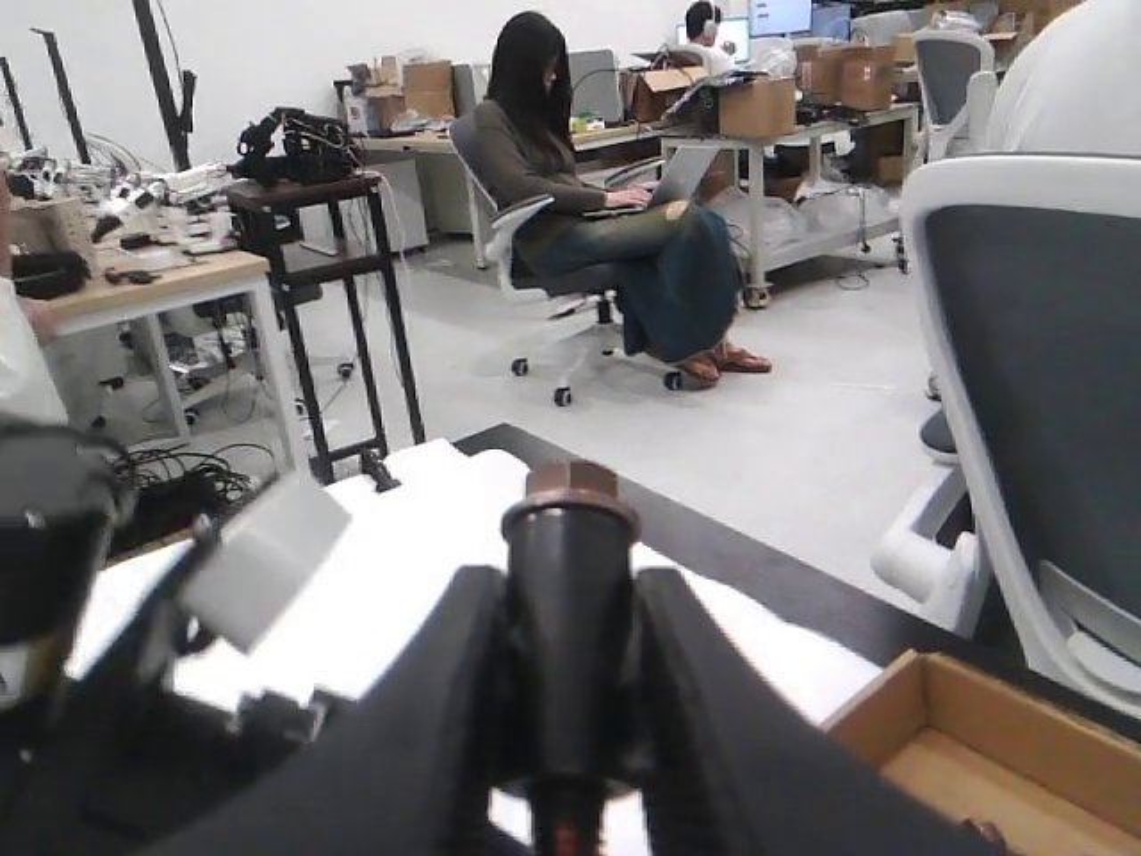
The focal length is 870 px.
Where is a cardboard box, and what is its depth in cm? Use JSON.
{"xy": [869, 66], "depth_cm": 357.1}
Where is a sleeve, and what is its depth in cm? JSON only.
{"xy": [505, 168], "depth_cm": 291.6}
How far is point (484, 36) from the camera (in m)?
5.086
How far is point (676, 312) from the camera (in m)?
2.743
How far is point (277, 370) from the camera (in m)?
1.882
